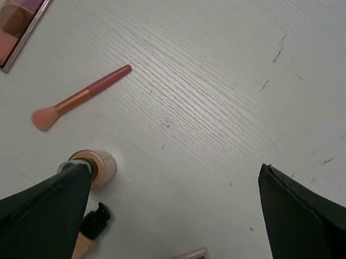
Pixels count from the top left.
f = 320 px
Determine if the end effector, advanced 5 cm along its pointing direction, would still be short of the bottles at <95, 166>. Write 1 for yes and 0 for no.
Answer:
1
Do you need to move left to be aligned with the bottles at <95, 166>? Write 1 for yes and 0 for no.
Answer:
1
